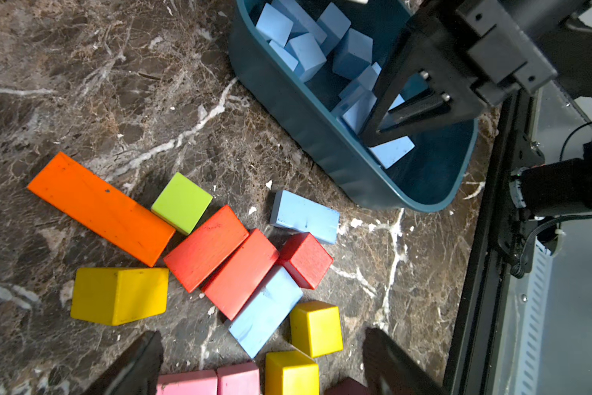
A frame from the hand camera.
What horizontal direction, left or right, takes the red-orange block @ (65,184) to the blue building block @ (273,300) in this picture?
right

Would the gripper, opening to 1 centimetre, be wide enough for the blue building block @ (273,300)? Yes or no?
no

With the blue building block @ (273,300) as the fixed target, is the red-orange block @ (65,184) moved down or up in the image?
down

